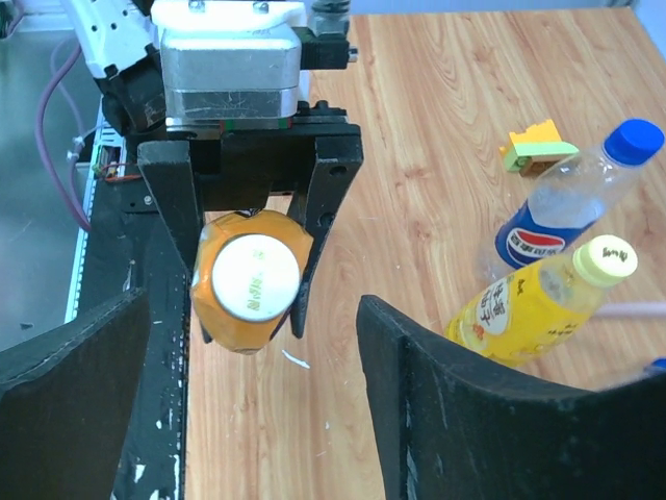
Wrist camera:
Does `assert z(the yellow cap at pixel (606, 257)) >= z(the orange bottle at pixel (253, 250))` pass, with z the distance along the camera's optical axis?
Yes.

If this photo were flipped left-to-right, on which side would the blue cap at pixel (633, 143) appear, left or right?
Left.

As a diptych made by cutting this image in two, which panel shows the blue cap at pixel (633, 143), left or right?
Right.

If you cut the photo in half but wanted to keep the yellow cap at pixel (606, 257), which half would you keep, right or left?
Right.

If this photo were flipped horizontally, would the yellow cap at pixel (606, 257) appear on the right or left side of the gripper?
Left.

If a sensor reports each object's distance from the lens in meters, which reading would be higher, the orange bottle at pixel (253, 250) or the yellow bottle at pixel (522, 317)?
The yellow bottle.

